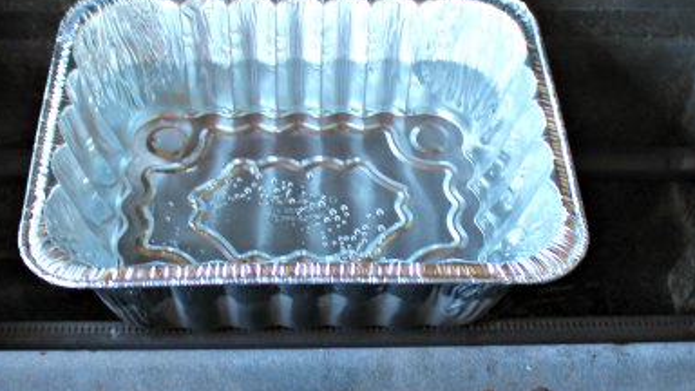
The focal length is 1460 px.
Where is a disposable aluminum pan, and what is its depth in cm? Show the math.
Position in the image: (303, 156)
Opposite edges: (37, 156), (569, 156)
Span in the image = 569 - 37 = 532 px
True span ≈ 30.5 cm
Depth = focal length * true span / span in the image = 1460 * 30.5 / 532 = 83.7 cm
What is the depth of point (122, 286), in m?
0.714
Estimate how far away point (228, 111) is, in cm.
88.1
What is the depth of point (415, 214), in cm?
83.2
